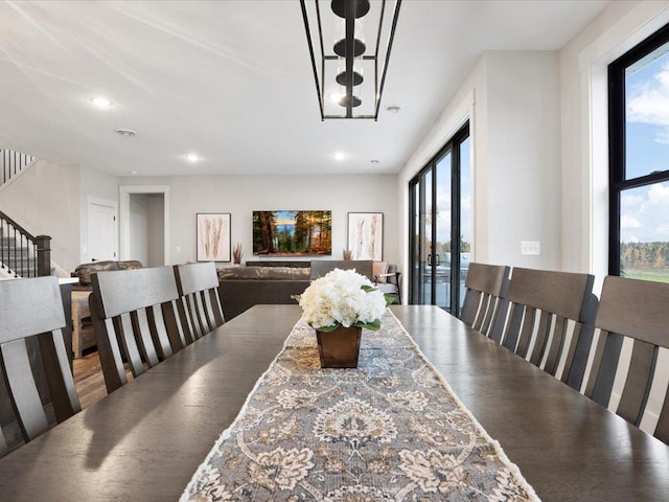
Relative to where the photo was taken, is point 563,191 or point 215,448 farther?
point 563,191

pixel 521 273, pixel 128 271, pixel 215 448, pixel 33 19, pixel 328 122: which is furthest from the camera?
pixel 328 122

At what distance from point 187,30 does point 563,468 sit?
299cm

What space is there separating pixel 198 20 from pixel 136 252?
7.02 m

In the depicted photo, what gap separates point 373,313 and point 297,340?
448 mm

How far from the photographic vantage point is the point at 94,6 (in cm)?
223

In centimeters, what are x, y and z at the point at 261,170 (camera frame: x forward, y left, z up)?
(706, 142, 156)

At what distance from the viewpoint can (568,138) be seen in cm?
265

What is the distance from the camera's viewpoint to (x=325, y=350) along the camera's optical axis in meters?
0.99

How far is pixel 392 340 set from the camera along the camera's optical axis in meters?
1.31

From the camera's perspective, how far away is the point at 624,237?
2326 millimetres

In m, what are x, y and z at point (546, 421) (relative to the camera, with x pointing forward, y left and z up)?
(0.68, -0.40, -0.32)

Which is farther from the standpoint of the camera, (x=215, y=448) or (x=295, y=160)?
(x=295, y=160)

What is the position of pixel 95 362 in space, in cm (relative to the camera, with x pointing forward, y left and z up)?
(343, 226, -105)

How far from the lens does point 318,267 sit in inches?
104

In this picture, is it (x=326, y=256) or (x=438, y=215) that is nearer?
(x=438, y=215)

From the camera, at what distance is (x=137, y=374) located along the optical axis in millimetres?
1083

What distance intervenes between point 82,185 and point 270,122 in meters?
4.30

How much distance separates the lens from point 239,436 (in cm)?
62

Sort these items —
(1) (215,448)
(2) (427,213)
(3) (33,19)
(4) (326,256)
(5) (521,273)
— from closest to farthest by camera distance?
(1) (215,448) → (5) (521,273) → (3) (33,19) → (2) (427,213) → (4) (326,256)

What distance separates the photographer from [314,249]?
7.39 metres

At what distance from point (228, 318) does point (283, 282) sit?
750 mm

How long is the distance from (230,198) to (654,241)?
22.1 ft
